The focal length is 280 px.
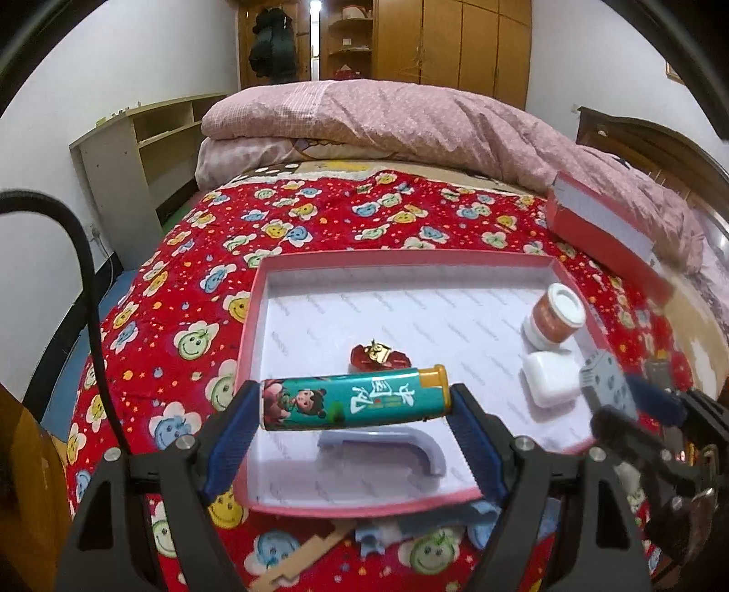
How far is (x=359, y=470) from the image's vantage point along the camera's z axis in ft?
0.467

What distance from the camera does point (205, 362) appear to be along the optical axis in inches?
7.05

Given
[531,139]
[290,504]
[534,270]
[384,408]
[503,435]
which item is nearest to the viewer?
[503,435]

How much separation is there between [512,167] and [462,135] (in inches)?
5.84

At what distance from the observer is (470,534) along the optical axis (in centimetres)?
11.1

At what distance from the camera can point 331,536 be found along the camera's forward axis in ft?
0.364

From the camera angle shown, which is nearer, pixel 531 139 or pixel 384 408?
pixel 384 408

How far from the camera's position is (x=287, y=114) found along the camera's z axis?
512 mm

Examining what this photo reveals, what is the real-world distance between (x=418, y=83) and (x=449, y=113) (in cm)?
218.6

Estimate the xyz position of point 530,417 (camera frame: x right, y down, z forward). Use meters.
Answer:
(0.127, 0.076, 0.160)

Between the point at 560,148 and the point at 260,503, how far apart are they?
0.909 metres

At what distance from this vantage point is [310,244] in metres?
0.287

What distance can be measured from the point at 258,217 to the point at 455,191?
320 millimetres

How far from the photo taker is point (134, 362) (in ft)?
0.567

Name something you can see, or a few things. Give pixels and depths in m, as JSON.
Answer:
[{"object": "grey handle", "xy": [404, 435], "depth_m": 0.140}, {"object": "red tray", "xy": [255, 346], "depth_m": 0.176}, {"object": "teal tube", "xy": [353, 403], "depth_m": 0.107}, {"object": "white case", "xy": [551, 380], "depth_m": 0.156}, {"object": "red charm", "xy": [379, 358], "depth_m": 0.173}]

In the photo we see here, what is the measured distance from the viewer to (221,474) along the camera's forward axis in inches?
2.72

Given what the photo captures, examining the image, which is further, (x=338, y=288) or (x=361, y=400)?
(x=338, y=288)

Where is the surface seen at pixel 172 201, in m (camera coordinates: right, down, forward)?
(-1.204, -0.731, 1.478)
